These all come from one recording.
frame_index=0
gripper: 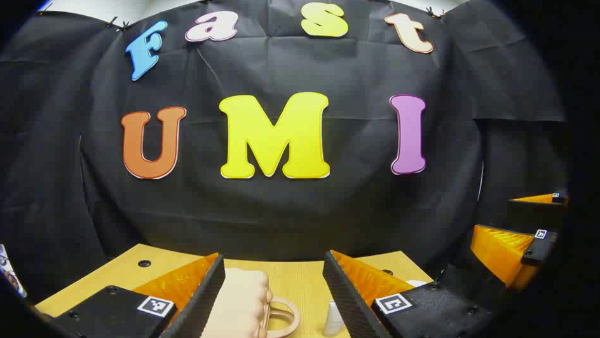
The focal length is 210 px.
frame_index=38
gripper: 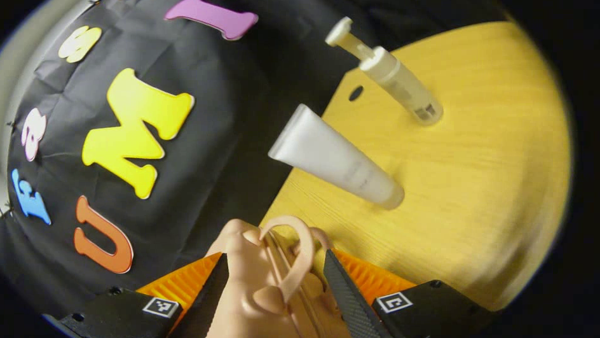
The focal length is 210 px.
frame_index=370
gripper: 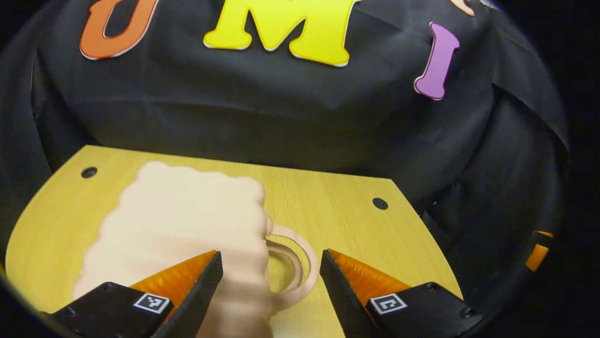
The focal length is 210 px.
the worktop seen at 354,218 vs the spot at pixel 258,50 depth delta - 11 centimeters.
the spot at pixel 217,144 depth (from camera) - 48 centimeters.
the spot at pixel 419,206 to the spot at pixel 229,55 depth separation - 47 centimeters.
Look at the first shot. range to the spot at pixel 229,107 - 55 centimeters.
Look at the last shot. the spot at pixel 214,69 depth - 36 centimeters.
